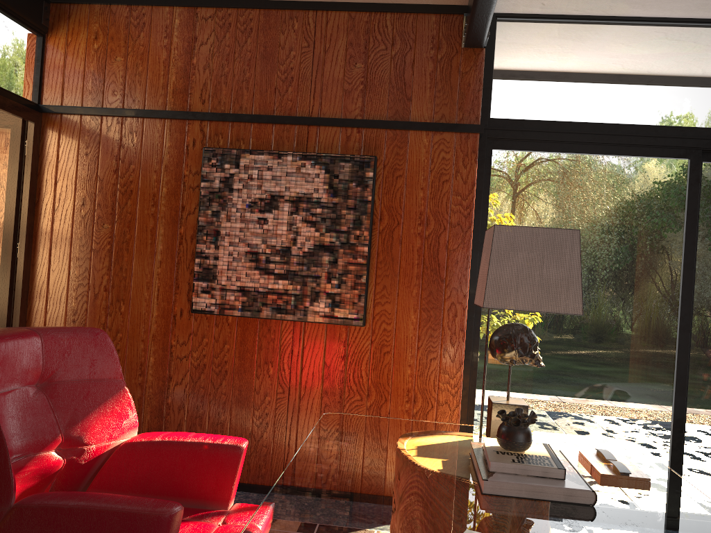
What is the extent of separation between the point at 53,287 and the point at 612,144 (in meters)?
3.05

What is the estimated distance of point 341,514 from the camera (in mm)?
1374

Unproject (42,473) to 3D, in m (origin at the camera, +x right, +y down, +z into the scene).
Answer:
(-0.87, 0.57, 1.70)

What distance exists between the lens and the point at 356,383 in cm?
317

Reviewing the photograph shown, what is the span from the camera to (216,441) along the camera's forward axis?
180 centimetres

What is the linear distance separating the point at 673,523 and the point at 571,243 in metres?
0.86

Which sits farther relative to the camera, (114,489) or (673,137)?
(673,137)

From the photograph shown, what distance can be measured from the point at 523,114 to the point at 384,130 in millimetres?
725

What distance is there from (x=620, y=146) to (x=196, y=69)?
2244 mm

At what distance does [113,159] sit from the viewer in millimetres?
3325

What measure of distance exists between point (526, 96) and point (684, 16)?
0.86 m

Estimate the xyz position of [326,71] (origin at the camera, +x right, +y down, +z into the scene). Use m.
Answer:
(-0.15, -1.02, 3.22)

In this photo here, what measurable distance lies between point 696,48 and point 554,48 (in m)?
0.70

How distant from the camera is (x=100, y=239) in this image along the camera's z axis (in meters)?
3.32

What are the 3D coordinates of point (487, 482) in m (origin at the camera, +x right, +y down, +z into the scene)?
(0.34, 0.55, 1.57)

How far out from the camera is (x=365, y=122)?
3174 mm

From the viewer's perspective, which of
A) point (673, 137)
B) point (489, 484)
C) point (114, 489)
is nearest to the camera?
point (489, 484)

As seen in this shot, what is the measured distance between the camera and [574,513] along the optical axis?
1485 mm

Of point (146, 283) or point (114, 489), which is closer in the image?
point (114, 489)

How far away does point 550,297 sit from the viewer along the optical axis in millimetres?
1969

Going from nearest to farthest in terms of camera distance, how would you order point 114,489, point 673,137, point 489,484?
point 489,484
point 114,489
point 673,137

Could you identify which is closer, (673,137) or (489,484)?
(489,484)

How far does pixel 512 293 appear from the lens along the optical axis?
1.98 meters
